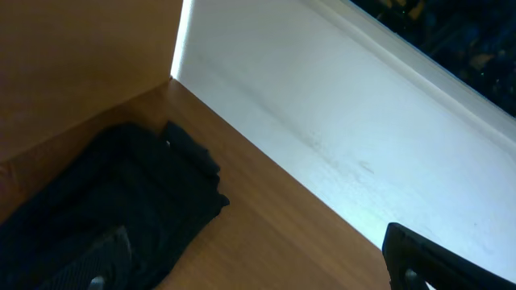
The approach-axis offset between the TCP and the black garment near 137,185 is 30.0 centimeters.
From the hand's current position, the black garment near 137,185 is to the left.
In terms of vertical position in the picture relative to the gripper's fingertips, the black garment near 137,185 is further up.
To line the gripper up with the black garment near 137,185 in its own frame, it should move 20.7 centimeters left and 18.6 centimeters down.
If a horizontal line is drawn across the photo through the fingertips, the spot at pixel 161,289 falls below it.
